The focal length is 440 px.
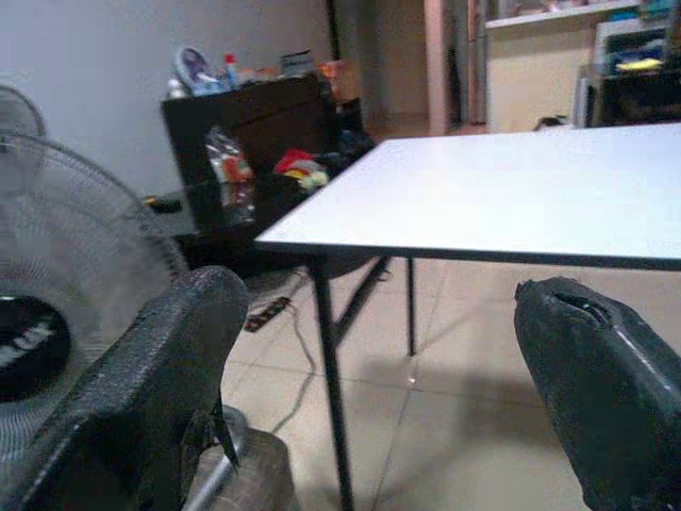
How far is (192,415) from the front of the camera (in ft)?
0.240

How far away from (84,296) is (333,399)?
0.463 metres

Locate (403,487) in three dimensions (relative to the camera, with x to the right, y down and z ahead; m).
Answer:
(0.115, 0.454, 0.857)

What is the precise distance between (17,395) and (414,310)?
948mm

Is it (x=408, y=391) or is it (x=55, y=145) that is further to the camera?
(x=408, y=391)

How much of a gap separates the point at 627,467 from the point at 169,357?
7.2 cm

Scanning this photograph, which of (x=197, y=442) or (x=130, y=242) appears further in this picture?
(x=130, y=242)

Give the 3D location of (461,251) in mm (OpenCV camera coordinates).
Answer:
(132, -8, 495)

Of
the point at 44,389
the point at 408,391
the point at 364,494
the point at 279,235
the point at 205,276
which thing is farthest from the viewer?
the point at 408,391

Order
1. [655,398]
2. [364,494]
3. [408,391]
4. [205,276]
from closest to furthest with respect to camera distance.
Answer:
[655,398] < [205,276] < [364,494] < [408,391]

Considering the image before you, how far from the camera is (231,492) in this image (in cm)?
52.8

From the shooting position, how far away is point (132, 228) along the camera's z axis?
0.461m

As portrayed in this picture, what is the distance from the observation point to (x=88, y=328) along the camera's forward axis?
39.7 centimetres

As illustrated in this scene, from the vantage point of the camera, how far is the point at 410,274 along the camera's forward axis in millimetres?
1152

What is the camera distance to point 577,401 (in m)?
0.078

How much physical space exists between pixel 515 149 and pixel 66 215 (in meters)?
0.773

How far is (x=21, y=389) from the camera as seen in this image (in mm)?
349

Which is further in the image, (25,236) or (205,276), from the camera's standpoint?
(25,236)

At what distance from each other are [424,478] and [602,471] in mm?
898

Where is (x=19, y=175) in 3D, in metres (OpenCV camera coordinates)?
(-0.293, -0.075, 0.384)

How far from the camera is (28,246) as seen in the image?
36.9 centimetres

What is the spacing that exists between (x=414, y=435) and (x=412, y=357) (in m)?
0.269

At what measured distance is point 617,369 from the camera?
0.219 ft
